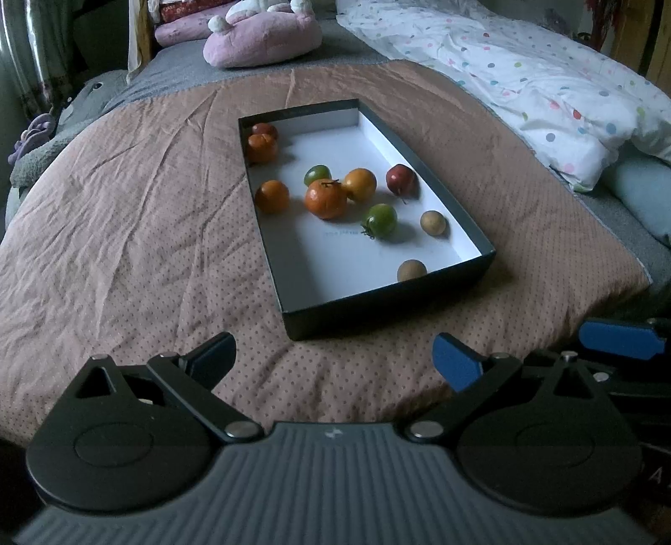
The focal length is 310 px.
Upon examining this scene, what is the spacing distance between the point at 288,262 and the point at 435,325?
137 millimetres

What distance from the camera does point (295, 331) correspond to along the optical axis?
0.219m

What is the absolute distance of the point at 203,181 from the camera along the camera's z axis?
1.172 feet

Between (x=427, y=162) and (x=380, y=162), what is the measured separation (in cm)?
6.6

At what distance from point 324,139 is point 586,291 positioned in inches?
14.56

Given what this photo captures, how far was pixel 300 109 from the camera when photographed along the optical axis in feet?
1.300

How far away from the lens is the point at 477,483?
3.9cm

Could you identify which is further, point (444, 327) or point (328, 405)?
point (444, 327)

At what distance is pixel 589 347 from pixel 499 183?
27.4 cm

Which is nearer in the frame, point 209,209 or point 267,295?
point 267,295

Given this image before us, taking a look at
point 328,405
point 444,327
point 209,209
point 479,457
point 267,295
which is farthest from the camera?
point 209,209

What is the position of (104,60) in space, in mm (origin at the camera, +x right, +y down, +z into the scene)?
(-1420, -1250, 1213)

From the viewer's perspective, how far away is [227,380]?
20.5 cm

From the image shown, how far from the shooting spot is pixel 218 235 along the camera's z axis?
11.79 inches

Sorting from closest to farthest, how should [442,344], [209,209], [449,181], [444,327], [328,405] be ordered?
[442,344] < [328,405] < [444,327] < [209,209] < [449,181]

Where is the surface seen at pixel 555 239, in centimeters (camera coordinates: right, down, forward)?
(25.0, -2.7, 29.3)

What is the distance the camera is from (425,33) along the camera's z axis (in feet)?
2.334

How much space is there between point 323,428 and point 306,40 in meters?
0.816

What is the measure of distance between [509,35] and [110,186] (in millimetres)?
1433

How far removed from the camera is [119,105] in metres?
0.561

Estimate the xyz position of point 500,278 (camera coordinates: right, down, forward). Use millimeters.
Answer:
(152, 14, 261)

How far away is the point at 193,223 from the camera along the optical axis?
1.018ft

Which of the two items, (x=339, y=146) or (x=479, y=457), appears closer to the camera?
(x=479, y=457)
